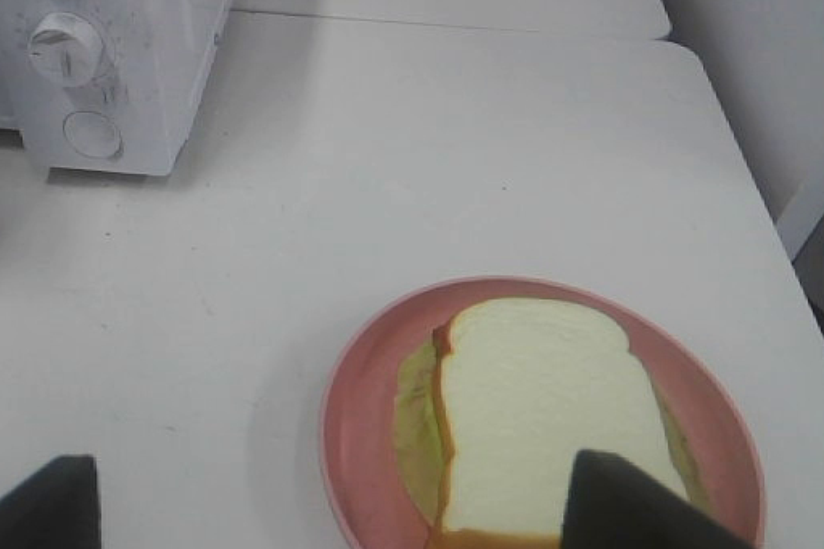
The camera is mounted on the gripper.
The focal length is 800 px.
In relation to the plate located at (382, 522), is the round button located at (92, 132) right or left in the image?
left

In terms of width, is the round button larger than 3 inches? Yes or no?
no

in the photo, does the plate located at (382, 522) have to go down or up to get to the round button?
up

